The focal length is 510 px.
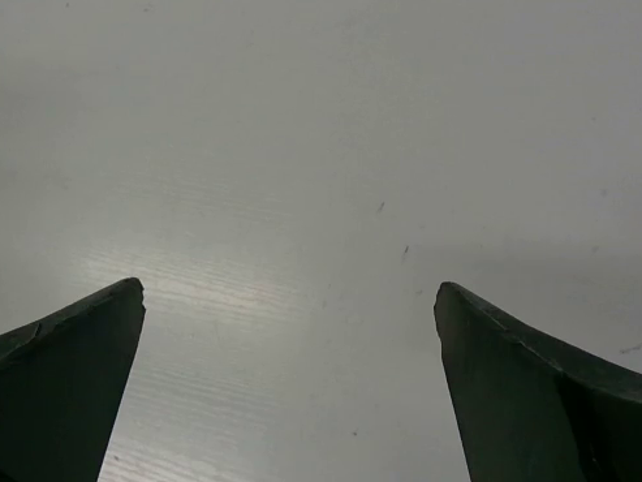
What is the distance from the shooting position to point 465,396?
0.406 ft

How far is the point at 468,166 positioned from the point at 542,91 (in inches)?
3.09

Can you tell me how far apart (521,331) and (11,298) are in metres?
0.400

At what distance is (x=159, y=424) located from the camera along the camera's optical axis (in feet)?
1.142

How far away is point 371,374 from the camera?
0.337 m

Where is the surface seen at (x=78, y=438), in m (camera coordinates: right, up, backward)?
(-0.052, -0.043, -0.109)

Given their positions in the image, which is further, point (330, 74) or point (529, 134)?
point (330, 74)

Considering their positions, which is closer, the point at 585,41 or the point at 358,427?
the point at 358,427

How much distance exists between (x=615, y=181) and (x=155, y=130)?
0.341 metres

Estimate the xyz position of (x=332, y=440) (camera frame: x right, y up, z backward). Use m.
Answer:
(0.007, -0.128, -0.330)

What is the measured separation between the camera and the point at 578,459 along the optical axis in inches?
2.84

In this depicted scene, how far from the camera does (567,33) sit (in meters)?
0.379

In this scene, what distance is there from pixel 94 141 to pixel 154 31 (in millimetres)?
110

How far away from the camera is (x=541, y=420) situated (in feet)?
0.274

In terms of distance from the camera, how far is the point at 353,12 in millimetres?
410

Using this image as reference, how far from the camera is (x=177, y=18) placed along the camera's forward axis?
43.5 cm

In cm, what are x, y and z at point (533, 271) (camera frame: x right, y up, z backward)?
(13.9, -2.0, -33.9)

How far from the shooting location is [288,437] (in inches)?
13.15

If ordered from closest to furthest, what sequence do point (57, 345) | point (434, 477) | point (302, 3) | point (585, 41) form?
point (57, 345)
point (434, 477)
point (585, 41)
point (302, 3)

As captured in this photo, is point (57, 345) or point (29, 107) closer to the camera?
point (57, 345)

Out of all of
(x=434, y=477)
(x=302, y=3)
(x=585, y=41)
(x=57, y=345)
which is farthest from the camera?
(x=302, y=3)

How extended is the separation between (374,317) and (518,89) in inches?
7.73

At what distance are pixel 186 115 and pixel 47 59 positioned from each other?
155 mm
